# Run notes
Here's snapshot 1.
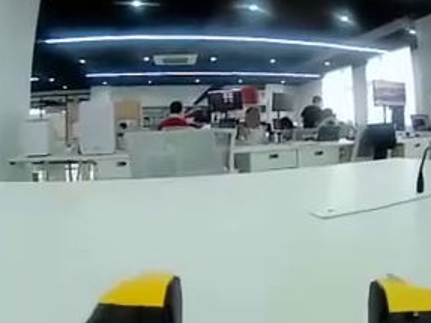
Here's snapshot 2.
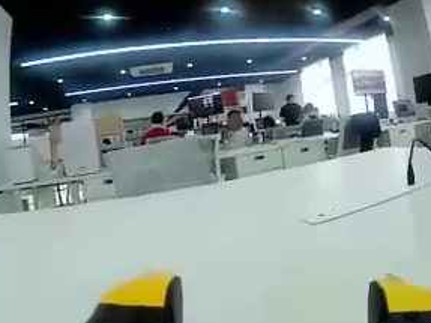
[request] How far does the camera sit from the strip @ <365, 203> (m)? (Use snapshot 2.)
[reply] roughly 0.53 meters
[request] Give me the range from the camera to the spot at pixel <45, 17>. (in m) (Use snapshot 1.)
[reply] roughly 4.21 meters
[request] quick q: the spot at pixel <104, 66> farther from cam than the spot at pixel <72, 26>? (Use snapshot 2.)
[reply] yes
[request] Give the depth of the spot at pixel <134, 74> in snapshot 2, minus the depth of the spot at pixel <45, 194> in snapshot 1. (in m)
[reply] 4.80 meters
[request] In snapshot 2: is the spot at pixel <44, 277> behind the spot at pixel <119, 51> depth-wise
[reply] no
